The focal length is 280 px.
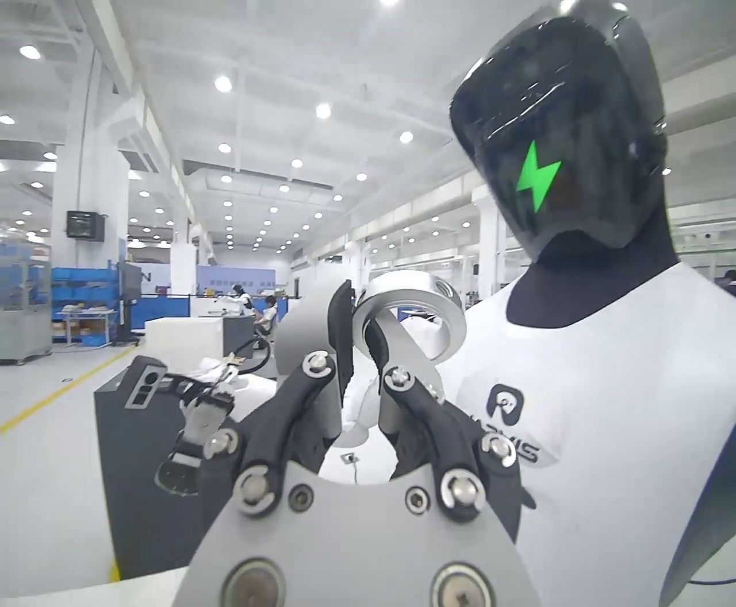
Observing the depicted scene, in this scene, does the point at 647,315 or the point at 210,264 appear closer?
the point at 647,315

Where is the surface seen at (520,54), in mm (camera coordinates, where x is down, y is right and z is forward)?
(-201, 128, 203)

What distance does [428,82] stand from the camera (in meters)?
4.354

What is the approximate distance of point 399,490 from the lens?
61 mm

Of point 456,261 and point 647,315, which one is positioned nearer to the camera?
point 647,315

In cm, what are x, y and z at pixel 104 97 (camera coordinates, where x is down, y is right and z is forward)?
(-354.7, -429.4, 420.6)

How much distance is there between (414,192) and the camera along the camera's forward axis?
7.539 m

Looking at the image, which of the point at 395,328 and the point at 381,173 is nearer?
the point at 395,328

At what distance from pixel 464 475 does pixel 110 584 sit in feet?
2.685

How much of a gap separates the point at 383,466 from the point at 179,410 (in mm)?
1541

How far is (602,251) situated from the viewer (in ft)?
0.821

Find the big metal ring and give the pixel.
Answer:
(411, 322)

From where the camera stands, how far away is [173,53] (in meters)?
3.968

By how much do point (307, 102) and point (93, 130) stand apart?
370.4 cm

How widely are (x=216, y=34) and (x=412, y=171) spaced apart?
4692 mm

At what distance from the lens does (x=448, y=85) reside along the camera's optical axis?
440.1cm

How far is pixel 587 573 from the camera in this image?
0.580 feet

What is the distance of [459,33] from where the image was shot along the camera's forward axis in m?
3.573
